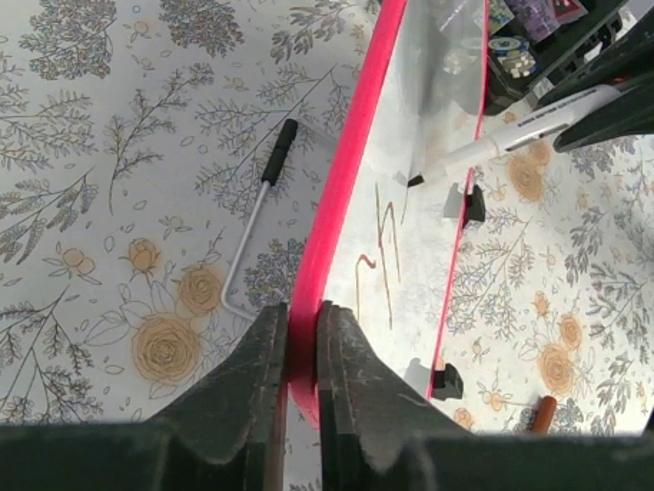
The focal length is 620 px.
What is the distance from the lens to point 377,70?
167 mm

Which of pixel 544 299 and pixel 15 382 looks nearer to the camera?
pixel 15 382

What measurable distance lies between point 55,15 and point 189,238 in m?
0.159

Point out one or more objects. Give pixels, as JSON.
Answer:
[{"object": "thin metal stand wire", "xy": [261, 195]}]

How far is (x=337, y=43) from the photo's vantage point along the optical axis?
48.9 centimetres

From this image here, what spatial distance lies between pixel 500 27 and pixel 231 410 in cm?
51.4

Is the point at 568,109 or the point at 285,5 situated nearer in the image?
the point at 568,109

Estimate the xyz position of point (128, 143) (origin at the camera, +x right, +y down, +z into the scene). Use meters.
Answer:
(-0.121, -0.062, 0.371)

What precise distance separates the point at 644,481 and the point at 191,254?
0.353 meters

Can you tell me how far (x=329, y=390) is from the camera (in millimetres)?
90

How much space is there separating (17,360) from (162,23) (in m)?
0.235

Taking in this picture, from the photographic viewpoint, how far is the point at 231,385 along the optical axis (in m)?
0.090

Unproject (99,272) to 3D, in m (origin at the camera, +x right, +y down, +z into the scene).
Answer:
(-0.126, 0.015, 0.340)

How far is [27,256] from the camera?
1.059ft

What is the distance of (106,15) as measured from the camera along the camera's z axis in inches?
15.31

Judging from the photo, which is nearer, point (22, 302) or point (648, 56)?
point (648, 56)

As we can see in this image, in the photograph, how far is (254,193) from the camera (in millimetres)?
407

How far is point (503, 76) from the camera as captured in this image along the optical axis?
0.506 meters
